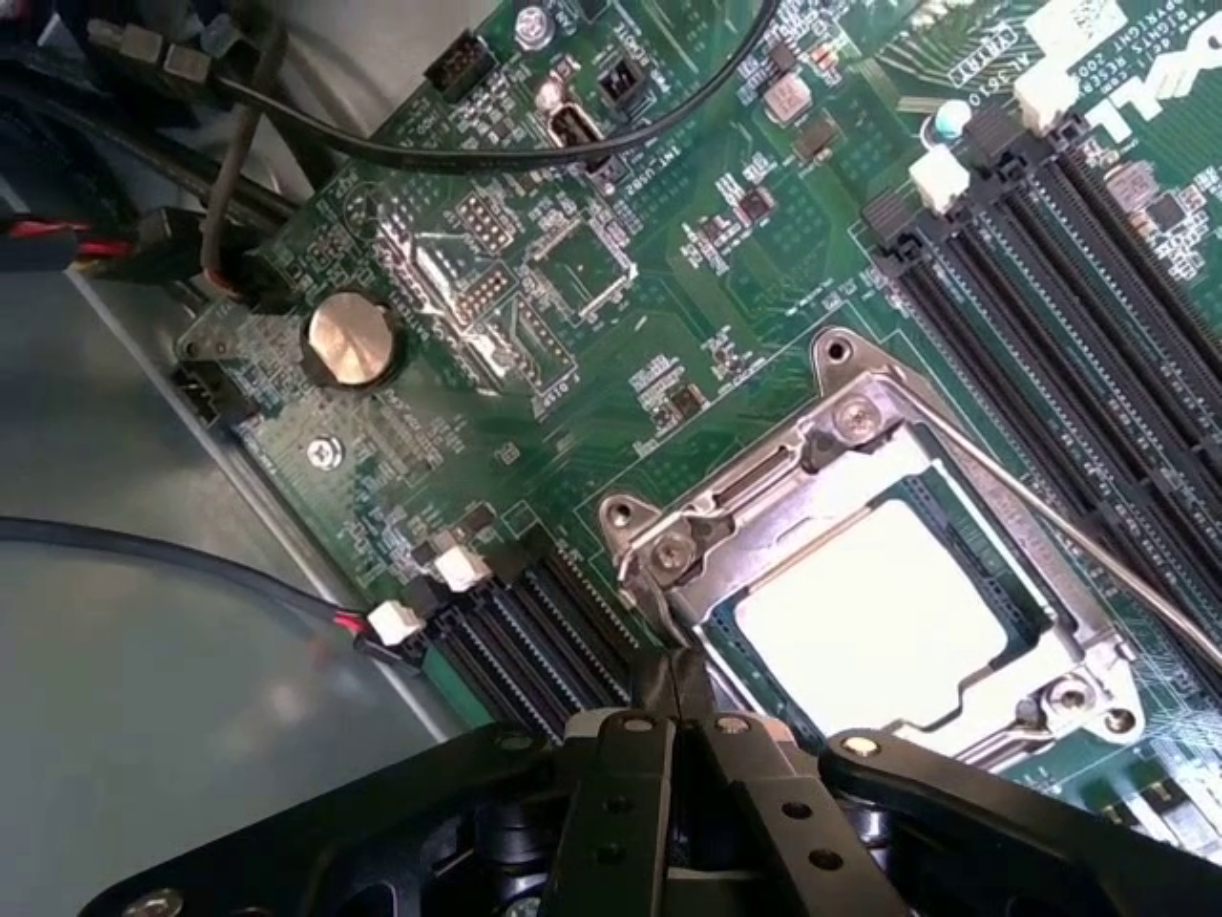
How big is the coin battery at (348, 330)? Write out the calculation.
Physical size ≈ 2.0 cm
Edge pixels: (324, 299), (381, 374)
Apparent size = √((381 - 324)² + (374 - 299)²) = 94 px
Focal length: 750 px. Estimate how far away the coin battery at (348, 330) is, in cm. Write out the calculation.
Distance = focal length · physical size / apparent size = 750 · 2.0 / 94 = 16.0 cm
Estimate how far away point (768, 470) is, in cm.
14.9
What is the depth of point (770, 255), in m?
0.148
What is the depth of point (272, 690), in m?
0.144
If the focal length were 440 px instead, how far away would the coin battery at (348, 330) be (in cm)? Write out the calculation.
Distance = focal length · physical size / apparent size = 440 · 2.0 / 94 = 9.4 cm
